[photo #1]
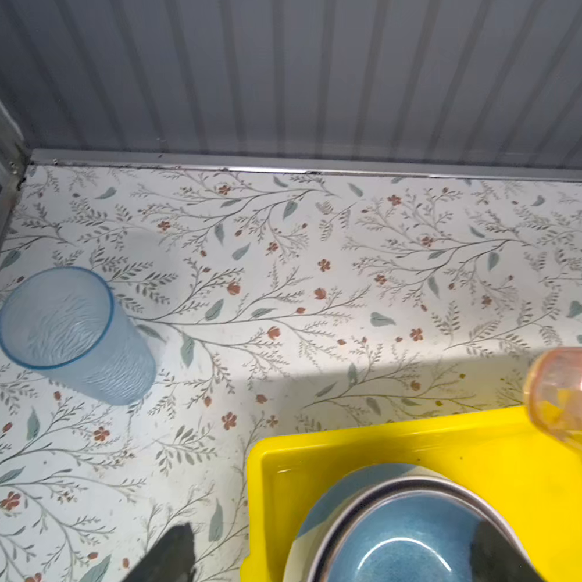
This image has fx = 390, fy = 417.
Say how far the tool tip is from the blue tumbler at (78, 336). The blue tumbler at (78, 336) is located 15.1 inches from the end effector's fingertips.
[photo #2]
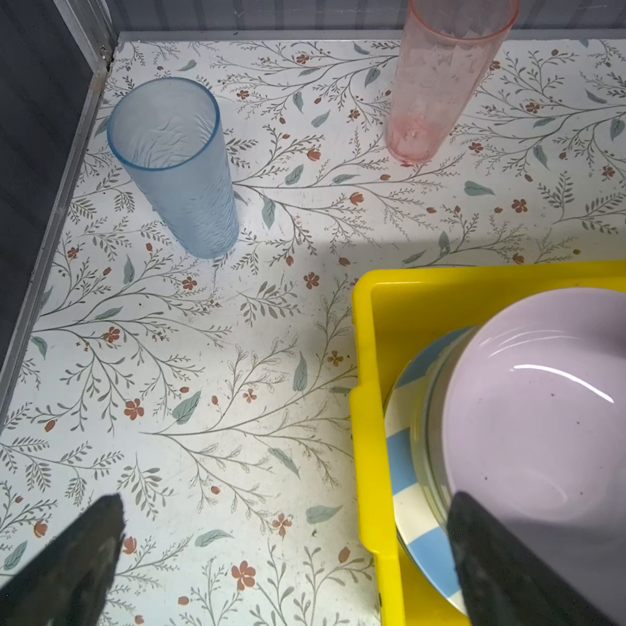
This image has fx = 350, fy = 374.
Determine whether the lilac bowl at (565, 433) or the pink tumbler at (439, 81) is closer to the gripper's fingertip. Relative to the fingertips, the closer of the lilac bowl at (565, 433) and the pink tumbler at (439, 81) is the lilac bowl.
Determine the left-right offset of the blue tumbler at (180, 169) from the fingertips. Taken left-right from the claw, the blue tumbler at (180, 169) is located 2.6 inches left.
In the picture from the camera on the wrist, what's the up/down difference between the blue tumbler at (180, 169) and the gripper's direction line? The tool-frame vertical offset from the gripper line to the blue tumbler at (180, 169) comes out to 2.4 inches up.
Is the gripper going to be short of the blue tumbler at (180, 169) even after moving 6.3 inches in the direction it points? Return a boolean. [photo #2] True
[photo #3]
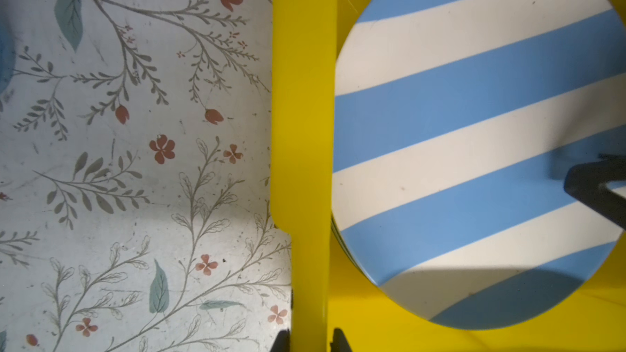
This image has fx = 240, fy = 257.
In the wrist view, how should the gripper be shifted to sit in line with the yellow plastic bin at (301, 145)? Getting the TCP in line with the yellow plastic bin at (301, 145) takes 0.1 inches left and 2.8 inches up.
